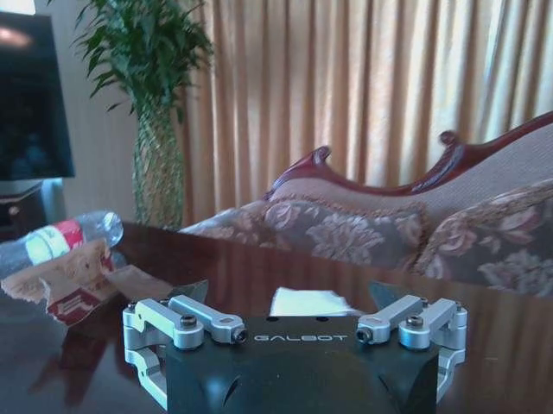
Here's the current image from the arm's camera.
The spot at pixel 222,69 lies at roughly 96.9 inches from the camera.
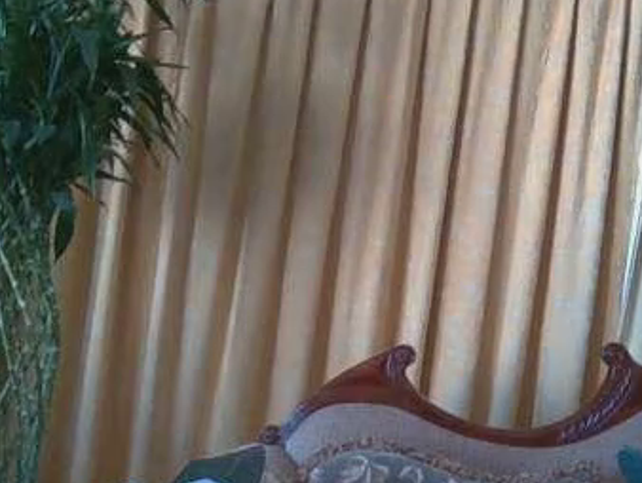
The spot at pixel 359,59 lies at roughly 101.2 inches from the camera.
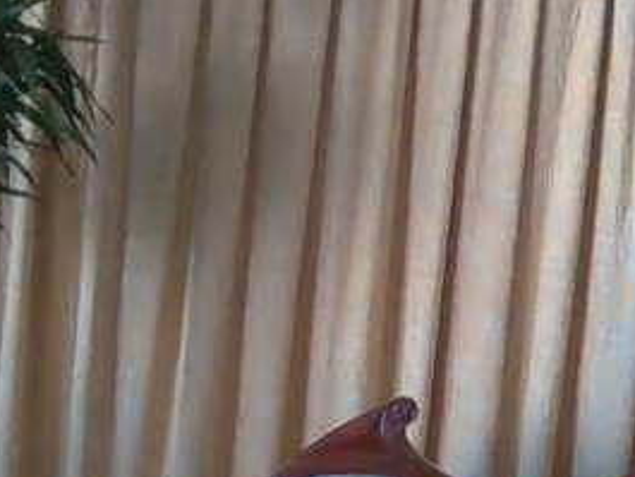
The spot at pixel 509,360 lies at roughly 94.5 inches from the camera.
